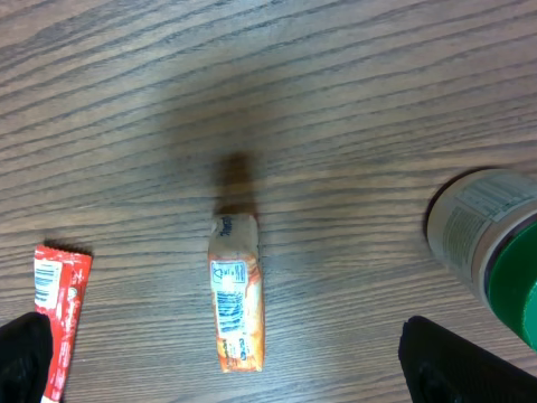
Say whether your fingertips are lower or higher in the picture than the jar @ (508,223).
lower
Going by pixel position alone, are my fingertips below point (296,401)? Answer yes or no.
no
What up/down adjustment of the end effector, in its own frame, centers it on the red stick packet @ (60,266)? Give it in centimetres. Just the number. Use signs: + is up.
-6.1
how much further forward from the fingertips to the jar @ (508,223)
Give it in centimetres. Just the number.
7.1
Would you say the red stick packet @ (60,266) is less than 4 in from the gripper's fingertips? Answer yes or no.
no
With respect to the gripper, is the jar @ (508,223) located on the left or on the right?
right
